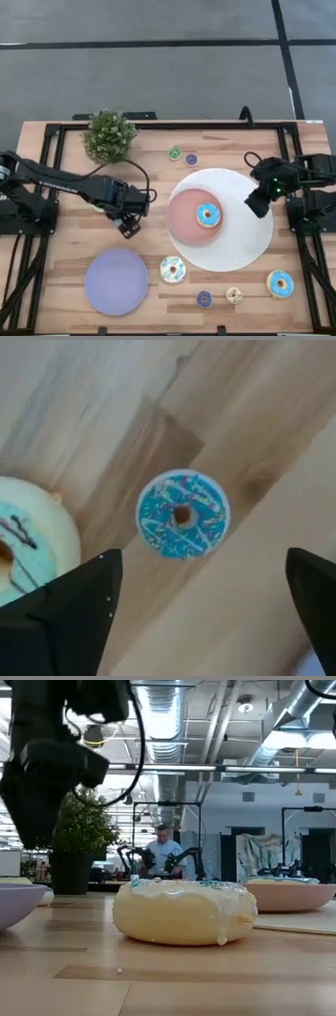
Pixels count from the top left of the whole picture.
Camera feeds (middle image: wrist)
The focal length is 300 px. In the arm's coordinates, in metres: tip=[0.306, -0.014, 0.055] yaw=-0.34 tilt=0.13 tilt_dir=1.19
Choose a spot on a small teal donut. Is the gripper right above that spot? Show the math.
Small teal donut: pixel (181, 516)
Spot straight below the gripper: (199, 529)
Offset right in the picture ~ -0.009 m
Offset up in the picture ~ 0.006 m
Picture right, in the arm's axes = (cos(yaw), sin(yaw)) = (cos(-0.34), sin(-0.34)) = (0.943, -0.333)
Picture up, in the arm's axes = (-sin(yaw), cos(yaw)) = (0.333, 0.943)
Move = offset right * picture right + offset up * picture up = -0.009 * (0.943, -0.333) + 0.006 * (0.333, 0.943) = (-0.006, 0.009) m
New position = tip + move = (0.306, -0.014) + (-0.006, 0.009) = (0.300, -0.005) m
Distance to move = sqrt((-0.006)**2 + 0.009**2) = 0.011 m
Lined up (within 0.02 m)? 0.011 < 0.02, so yes
